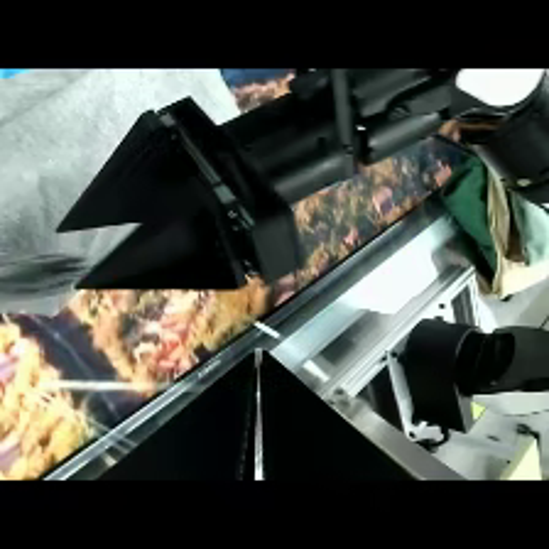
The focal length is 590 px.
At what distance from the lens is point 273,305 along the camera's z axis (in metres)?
0.648

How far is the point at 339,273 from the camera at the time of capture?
2.356 feet

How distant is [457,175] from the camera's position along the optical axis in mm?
826

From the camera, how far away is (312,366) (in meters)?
0.677

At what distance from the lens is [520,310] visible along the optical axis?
1057mm

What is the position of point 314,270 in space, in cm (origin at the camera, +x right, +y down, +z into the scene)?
(6.9, -1.5, 68.9)

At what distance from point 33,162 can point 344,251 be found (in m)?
0.398

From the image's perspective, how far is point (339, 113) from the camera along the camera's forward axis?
281 mm

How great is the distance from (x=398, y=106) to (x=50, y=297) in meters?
0.300

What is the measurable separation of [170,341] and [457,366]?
0.371m

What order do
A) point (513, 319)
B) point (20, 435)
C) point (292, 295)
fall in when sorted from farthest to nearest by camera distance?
point (513, 319) → point (292, 295) → point (20, 435)

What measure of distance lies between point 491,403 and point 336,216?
28.8 centimetres

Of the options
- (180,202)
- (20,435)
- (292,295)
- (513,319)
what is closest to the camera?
(180,202)

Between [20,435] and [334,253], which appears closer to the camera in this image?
[20,435]

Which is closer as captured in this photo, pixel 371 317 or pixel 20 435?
pixel 20 435

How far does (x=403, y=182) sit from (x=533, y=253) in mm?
253

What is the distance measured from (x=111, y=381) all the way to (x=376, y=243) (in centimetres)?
40.1

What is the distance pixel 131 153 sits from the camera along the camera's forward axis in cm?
28.7

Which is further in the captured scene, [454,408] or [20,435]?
[454,408]

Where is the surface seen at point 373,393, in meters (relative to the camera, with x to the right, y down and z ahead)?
(0.151, 0.141, 0.755)

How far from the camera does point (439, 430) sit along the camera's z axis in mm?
815

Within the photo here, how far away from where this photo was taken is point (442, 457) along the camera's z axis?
2.923 ft

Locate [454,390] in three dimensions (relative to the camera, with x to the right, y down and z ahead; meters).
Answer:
(0.245, 0.132, 0.724)
